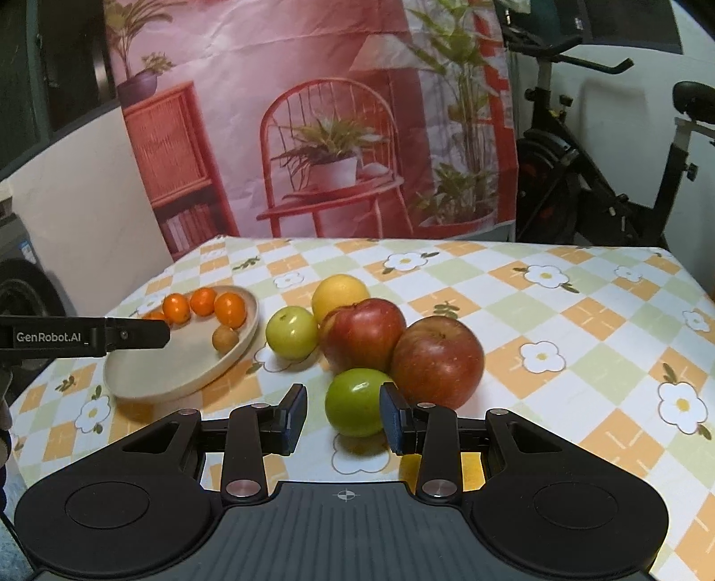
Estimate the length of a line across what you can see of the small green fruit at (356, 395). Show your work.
True span ≈ 4.4 cm
Endpoints: (349, 437), (362, 368)
Apparent span = √((362 - 349)² + (437 - 368)²) = 70 px
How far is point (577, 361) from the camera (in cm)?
22.1
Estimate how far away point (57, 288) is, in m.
1.00
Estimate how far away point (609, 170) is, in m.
0.92
